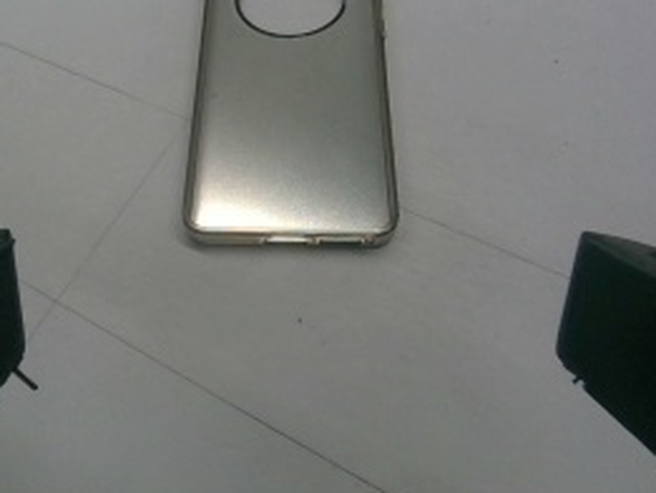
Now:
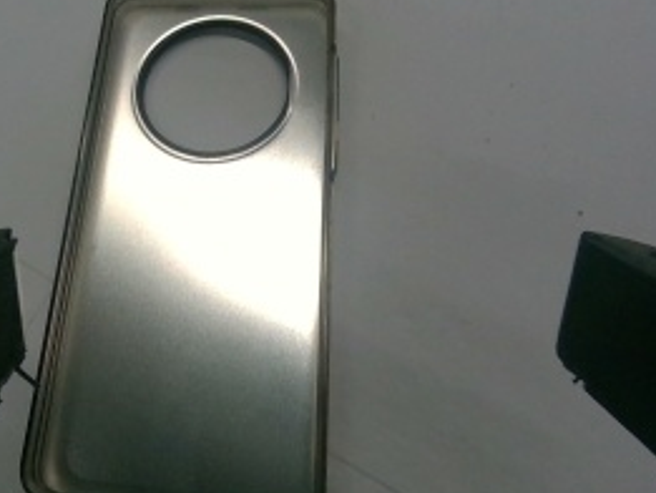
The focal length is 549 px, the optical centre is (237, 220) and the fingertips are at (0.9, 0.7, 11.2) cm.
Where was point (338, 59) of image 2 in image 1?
out of view
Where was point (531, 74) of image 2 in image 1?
out of view
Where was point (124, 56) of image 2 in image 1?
out of view
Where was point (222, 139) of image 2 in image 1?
[299, 28]
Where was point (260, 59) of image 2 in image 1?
out of view
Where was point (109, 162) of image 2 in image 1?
[219, 43]
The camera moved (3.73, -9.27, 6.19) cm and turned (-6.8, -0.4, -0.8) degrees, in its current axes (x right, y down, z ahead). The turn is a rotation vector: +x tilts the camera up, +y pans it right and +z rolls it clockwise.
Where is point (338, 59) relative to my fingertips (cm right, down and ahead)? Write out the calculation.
Same point in image 1: out of view, so can't triangulate
Estimated depth ≈ 18.7 cm
Right of the camera = (x − centre x) × depth ÷ focal length = (338 − 237) × 18.7 ÷ 549 = 3.4 cm
Down from the camera = (y − centre y) × depth ÷ focal length = (59 − 220) × 18.7 ÷ 549 = -5.5 cm
From the fingertips = (right, down, depth) − fingertips = (3.4, -5.5, 18.7) − (0.9, 0.7, 11.2) = (2.5, -6.2, 7.5) cm
If I closed now, would that point be between the fingertips? no
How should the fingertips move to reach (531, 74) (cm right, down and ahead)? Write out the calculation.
Same point in image 1: out of view, so can't triangulate
Estimated depth ≈ 18.0 cm
Right of the camera = (x − centre x) × depth ÷ focal length = (531 − 237) × 18.0 ÷ 549 = 9.6 cm
Down from the camera = (y − centre y) × depth ÷ focal length = (74 − 220) × 18.0 ÷ 549 = -4.8 cm
From the fingertips = (right, down, depth) − fingertips = (9.6, -4.8, 18.0) − (0.9, 0.7, 11.2) = (8.7, -5.5, 6.8) cm
If I closed now, would that point be between the fingertips? no
